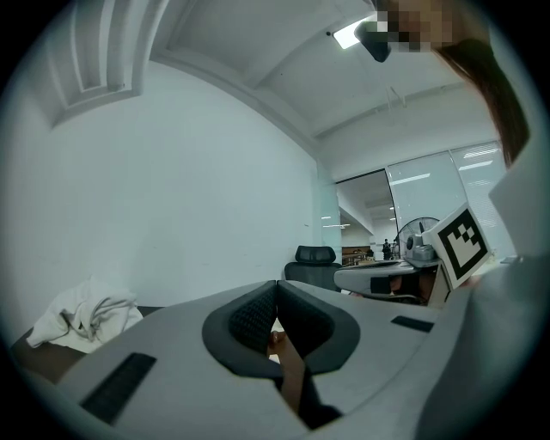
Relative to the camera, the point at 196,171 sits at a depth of 75.2 cm.
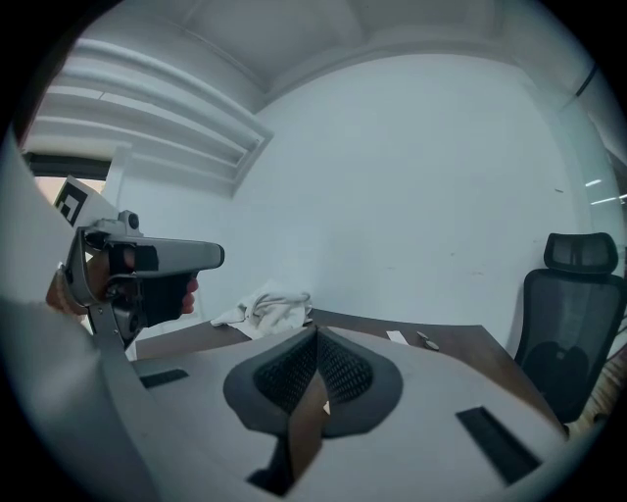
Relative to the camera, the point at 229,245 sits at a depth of 131.6 cm.
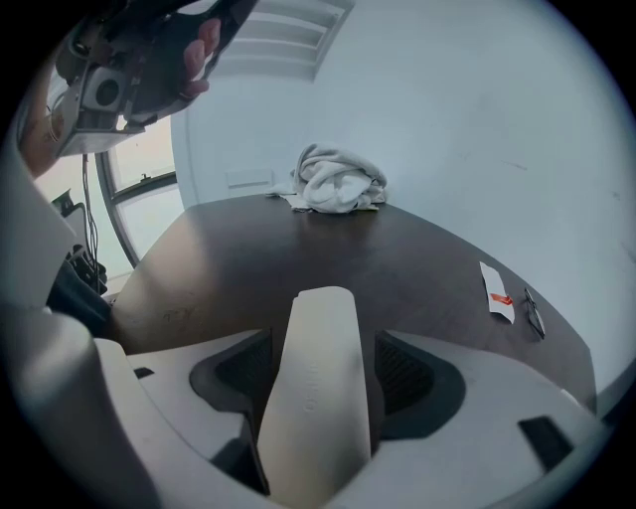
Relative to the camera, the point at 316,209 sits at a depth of 43.8 cm.
